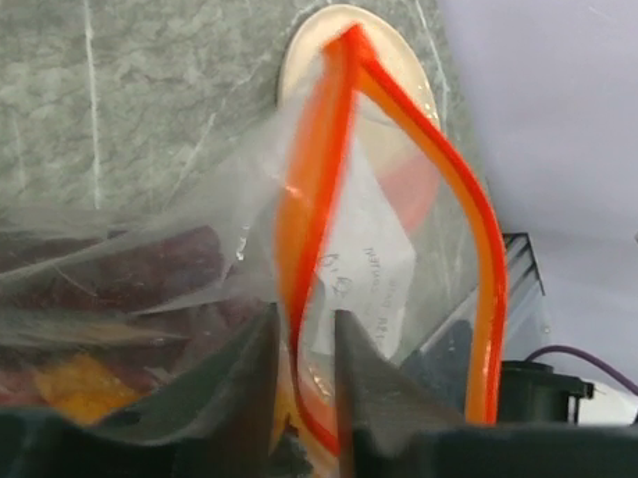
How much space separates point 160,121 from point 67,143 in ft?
0.204

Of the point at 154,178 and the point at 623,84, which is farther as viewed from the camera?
the point at 623,84

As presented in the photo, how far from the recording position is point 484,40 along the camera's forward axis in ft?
2.067

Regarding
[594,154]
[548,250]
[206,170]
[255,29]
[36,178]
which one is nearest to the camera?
[36,178]

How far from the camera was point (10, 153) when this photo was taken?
11.25 inches

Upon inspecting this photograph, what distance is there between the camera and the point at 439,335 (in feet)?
1.808

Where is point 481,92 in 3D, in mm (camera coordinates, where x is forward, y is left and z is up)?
(658, -197, 177)

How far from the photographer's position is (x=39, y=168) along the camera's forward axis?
0.969ft

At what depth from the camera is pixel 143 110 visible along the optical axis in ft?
1.120

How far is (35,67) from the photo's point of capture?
0.298 metres

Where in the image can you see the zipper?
(476, 238)

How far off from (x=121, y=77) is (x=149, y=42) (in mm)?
33

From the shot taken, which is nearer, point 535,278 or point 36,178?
point 36,178

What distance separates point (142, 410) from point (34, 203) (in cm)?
25.2

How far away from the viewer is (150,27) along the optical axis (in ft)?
1.146

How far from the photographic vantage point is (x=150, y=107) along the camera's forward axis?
34.5 centimetres

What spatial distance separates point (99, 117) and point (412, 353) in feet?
1.128

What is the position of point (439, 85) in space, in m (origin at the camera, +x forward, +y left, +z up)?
(0.587, -0.130, 0.165)
